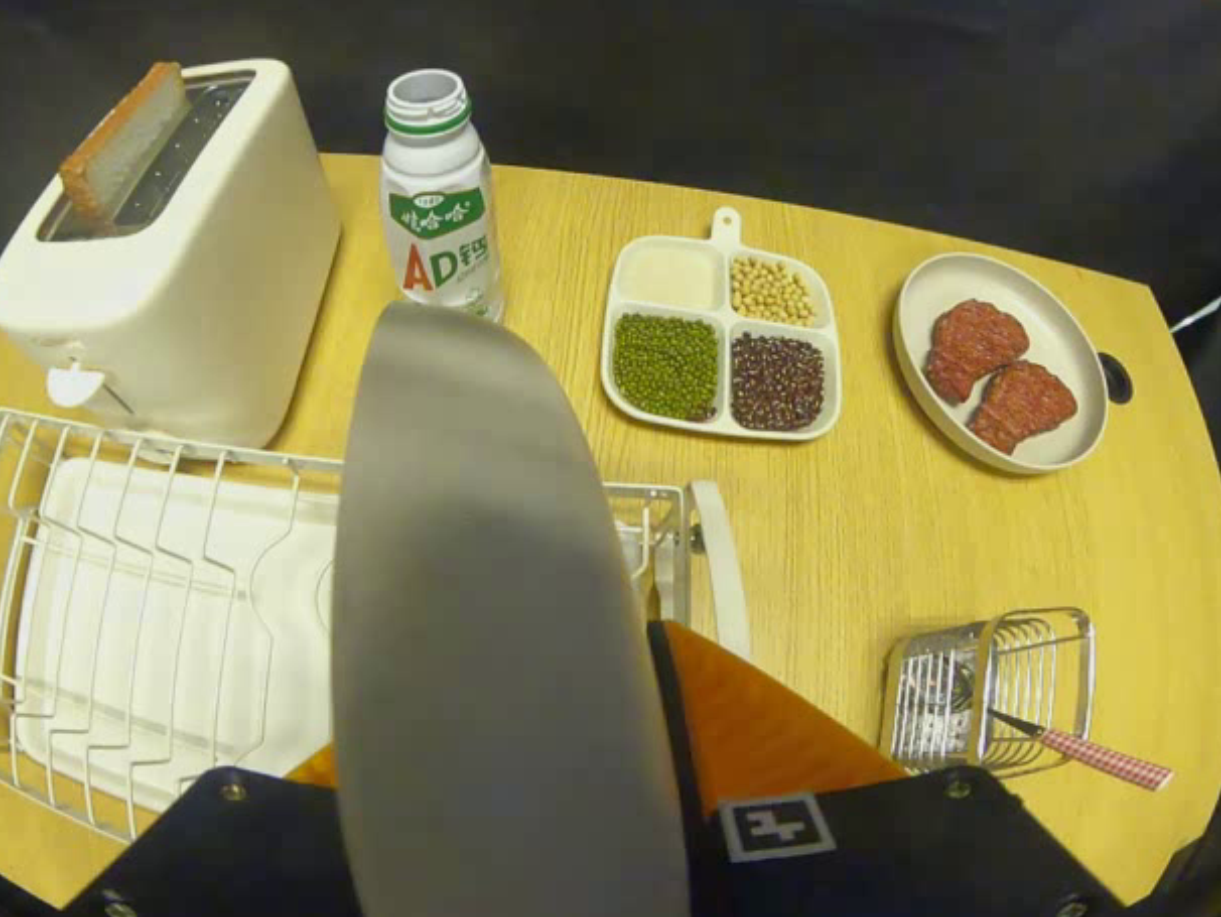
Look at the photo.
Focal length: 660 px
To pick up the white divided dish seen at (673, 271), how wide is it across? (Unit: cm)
15.8 centimetres
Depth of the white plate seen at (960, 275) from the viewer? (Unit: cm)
48.3 centimetres
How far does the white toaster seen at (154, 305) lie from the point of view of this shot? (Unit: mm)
224 millimetres
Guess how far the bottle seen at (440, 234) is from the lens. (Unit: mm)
308 millimetres
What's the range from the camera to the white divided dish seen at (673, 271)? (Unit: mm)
454 millimetres
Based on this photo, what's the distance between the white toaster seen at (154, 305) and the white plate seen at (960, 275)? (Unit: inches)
21.5 inches
